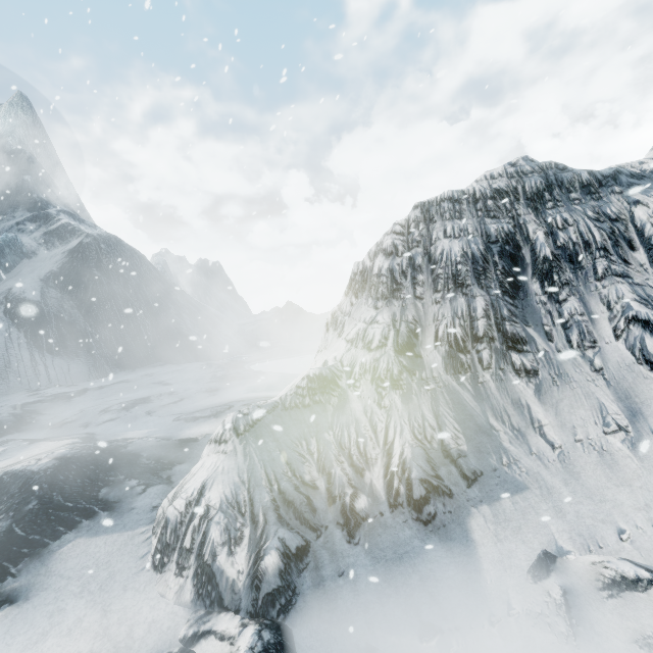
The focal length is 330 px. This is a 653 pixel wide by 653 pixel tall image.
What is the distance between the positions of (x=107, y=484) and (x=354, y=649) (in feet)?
13.6

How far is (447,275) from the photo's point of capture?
19.7 feet

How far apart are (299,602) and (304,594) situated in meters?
0.08

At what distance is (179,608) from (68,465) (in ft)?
11.0

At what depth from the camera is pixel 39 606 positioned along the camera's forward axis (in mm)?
3117

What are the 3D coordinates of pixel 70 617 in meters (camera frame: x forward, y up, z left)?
(2.97, -2.65, 2.33)

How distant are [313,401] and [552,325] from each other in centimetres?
397

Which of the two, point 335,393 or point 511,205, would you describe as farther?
point 511,205

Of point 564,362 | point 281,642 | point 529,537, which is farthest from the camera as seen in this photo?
point 564,362

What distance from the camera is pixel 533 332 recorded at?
518 cm

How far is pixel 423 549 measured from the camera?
318cm

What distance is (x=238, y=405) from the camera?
895 centimetres

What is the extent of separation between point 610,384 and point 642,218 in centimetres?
355

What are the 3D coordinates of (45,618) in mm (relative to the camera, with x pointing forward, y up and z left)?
(2990, -2677, 2574)

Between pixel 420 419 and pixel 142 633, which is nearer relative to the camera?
pixel 142 633

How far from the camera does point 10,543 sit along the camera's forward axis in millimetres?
3752

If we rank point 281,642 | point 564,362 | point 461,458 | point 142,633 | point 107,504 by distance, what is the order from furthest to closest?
point 564,362 → point 107,504 → point 461,458 → point 142,633 → point 281,642

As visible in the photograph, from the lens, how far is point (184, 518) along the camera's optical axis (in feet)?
11.4

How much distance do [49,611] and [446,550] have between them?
149 inches

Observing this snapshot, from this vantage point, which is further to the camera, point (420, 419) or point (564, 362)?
point (564, 362)

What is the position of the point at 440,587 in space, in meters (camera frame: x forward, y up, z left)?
(2.86, -2.28, -0.99)

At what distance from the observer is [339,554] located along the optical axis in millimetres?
3156

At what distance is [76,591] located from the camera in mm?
3248
